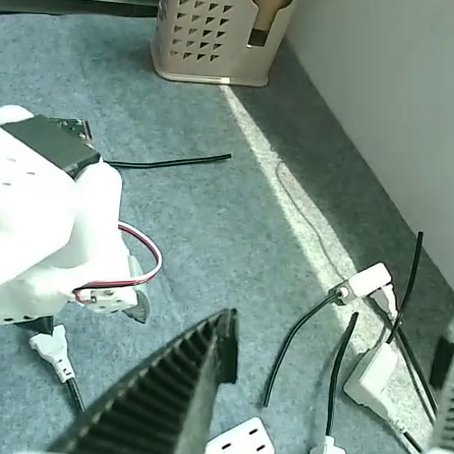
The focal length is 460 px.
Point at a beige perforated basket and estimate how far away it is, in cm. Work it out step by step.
Location: (221, 35)
Opposite edges: (154, 37), (283, 37)
Apparent size = 283 - 154 = 129 px
Actual size ≈ 14.4 cm
Depth = focal length × actual size / apparent size = 460 × 14.4 / 129 = 51.3 cm
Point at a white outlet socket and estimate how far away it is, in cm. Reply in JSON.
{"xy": [241, 448], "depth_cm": 32.1}
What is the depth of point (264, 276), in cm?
42.9
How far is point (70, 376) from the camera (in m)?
0.326
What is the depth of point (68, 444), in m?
0.077
